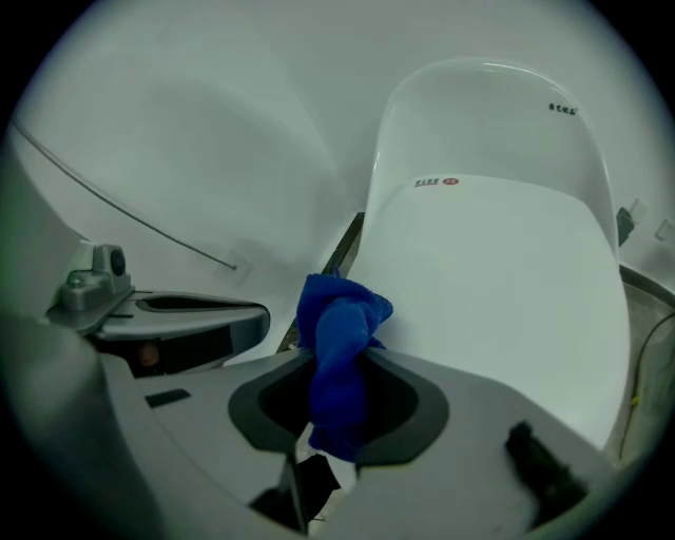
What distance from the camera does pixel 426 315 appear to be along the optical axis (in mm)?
132

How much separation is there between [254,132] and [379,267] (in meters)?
0.538

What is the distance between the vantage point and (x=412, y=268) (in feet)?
0.523

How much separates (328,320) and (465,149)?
0.994ft

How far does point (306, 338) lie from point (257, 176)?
504 mm

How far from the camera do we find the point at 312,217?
63.3 centimetres

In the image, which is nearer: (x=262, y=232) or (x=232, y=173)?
(x=232, y=173)

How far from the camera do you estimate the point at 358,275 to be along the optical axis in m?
0.192

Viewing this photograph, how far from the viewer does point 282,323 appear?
1.993ft

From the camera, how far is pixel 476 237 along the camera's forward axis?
0.136 meters

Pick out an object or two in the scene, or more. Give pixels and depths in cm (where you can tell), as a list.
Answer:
- toilet lid (496, 275)
- blue cloth (339, 315): 9.8 cm

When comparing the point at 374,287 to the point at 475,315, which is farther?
the point at 374,287

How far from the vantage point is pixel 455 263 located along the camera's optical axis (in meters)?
0.139

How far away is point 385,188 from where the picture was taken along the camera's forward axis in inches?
9.23

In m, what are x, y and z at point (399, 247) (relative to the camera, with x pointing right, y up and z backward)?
(0.069, 0.025, -0.180)

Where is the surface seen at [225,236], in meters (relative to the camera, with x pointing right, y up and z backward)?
(-0.322, 0.090, -0.385)

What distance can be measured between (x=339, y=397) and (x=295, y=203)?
23.50 inches

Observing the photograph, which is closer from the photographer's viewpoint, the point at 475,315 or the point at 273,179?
the point at 475,315
